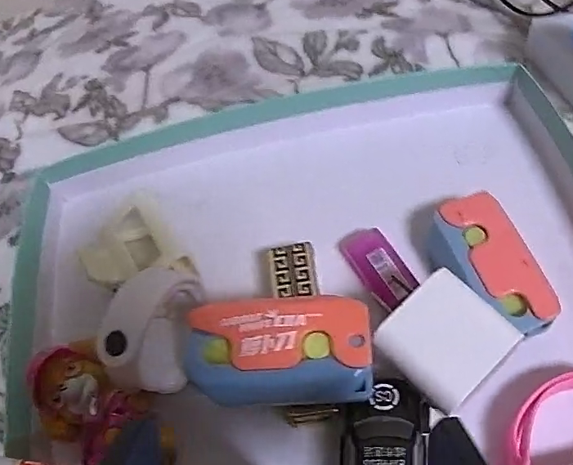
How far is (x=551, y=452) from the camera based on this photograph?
175mm

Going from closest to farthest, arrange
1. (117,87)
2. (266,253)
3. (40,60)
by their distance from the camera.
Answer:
(266,253)
(117,87)
(40,60)

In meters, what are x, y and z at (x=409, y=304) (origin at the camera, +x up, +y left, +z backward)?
(-0.026, -0.046, -0.181)

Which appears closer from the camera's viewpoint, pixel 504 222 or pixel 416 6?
pixel 504 222

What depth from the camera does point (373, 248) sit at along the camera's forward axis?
9.10 inches

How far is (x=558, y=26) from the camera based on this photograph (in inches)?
11.14

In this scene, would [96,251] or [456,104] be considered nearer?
[96,251]

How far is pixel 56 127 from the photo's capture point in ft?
1.11

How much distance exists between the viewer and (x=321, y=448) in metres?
0.19

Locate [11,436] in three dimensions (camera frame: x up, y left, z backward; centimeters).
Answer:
(-8.8, 12.4, -18.8)

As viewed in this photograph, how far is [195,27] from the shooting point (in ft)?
1.23

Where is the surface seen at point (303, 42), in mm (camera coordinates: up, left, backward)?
(134, -12, -338)

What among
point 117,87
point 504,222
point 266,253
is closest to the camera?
point 504,222

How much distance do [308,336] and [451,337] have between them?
5.3 cm

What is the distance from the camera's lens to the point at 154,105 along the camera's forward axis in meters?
0.33

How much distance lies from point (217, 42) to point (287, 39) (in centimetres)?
5.3

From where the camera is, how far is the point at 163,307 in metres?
0.18

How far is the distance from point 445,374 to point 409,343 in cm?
1.8

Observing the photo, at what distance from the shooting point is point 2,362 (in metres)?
0.24

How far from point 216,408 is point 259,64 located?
0.23 meters

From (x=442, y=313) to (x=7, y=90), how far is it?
0.40 metres

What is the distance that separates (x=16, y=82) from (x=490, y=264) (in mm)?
405

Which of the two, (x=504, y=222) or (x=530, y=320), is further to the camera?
(x=504, y=222)
